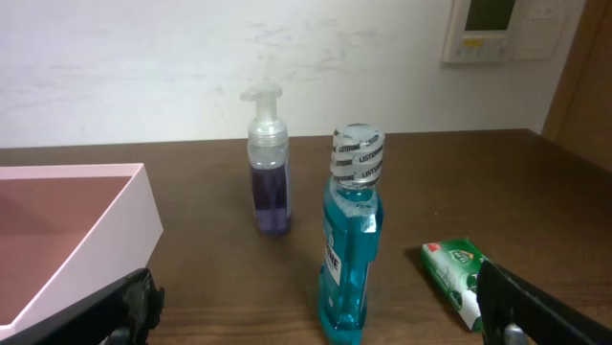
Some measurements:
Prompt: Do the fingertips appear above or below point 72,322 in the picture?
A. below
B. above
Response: B

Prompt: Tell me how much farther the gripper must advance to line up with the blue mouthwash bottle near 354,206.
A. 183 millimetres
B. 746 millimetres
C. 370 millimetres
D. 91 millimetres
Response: D

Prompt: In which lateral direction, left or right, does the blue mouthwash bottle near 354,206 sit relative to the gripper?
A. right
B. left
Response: A

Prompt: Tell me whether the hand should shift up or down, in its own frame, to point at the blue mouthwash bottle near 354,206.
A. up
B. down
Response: B

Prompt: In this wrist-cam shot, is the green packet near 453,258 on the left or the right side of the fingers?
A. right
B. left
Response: A

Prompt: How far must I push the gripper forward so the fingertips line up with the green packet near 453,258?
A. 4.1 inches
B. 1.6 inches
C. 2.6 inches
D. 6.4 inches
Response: D

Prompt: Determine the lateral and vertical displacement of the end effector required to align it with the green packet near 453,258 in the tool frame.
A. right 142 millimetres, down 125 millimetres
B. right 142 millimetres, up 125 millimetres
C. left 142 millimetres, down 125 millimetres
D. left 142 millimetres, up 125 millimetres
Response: A

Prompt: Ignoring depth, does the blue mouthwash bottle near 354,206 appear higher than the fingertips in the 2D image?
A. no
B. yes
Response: B

